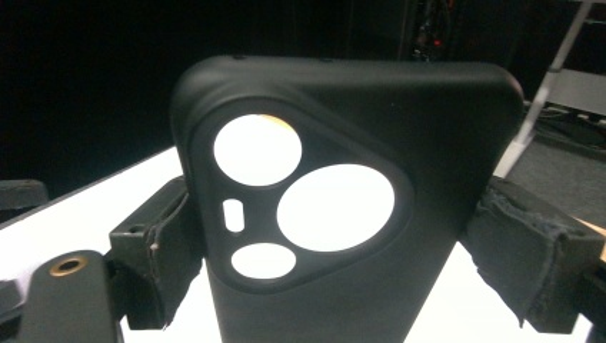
The z-distance from the camera to the surface at (62, 83) is 30.4 inches.
The z-distance from the camera to the surface at (486, 259) is 3.2 inches.
Between the surface at (563, 83) and the surface at (523, 303), the distance is 64.9 inches.
The distance from the camera to the surface at (186, 252) is 3.1 inches.
